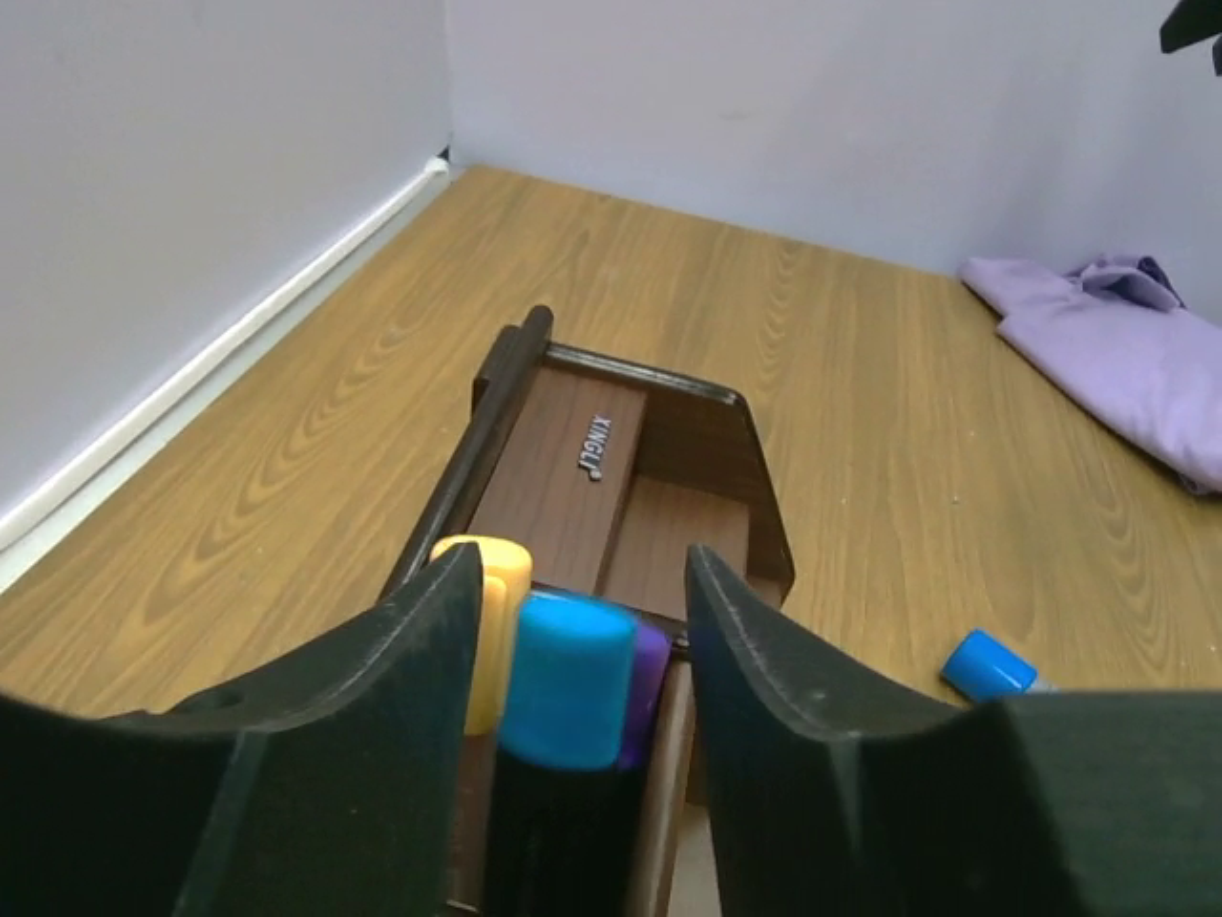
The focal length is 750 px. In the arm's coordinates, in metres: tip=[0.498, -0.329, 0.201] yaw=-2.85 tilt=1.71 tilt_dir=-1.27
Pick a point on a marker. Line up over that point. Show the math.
Marker: pixel (558, 778)
Going straight down, the gripper lands at: (580, 605)
Gap right in the image: about -0.002 m
Gap up in the image: about -0.024 m
Image right, in the arm's axes = (cos(yaw), sin(yaw)) = (cos(-2.85), sin(-2.85)) = (-0.958, -0.287)
Image up, in the arm's axes = (-sin(yaw), cos(yaw)) = (0.287, -0.958)
Move = gap right * image right + gap up * image up = -0.002 * (-0.958, -0.287) + (-0.024) * (0.287, -0.958) = (-0.005, 0.024) m
New position = tip + move = (0.498, -0.329) + (-0.005, 0.024) = (0.493, -0.305) m
Distance to move = sqrt((-0.005)^2 + 0.024^2) = 0.025 m
Lined up to begin with (within 0.02 m)? 0.025 >= 0.02, so no
